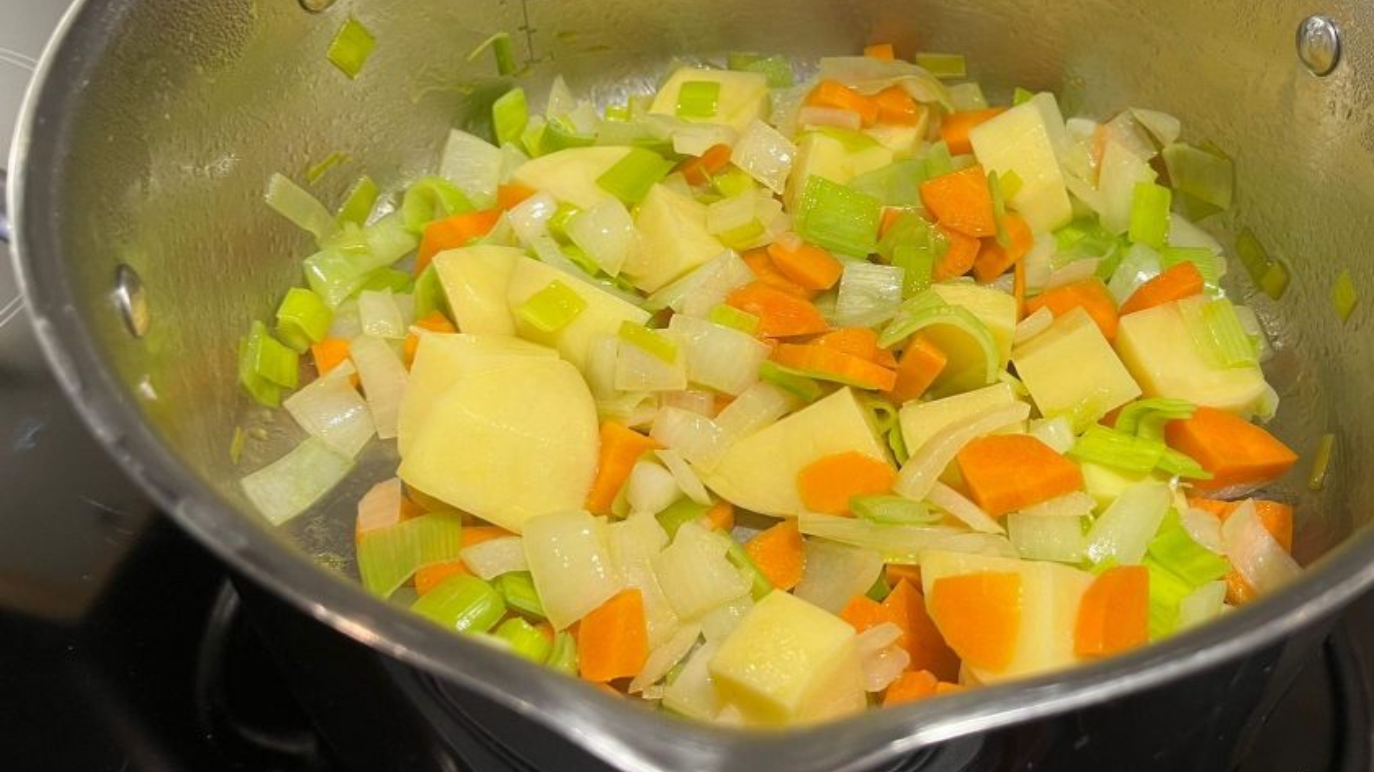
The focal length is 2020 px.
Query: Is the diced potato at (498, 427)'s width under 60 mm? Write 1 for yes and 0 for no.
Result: 1
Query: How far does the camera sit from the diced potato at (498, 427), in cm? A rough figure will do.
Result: Approximately 40 cm.
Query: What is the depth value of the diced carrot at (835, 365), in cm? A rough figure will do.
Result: Close to 42 cm.
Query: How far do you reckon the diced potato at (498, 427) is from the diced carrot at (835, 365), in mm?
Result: Looks like 70 mm.
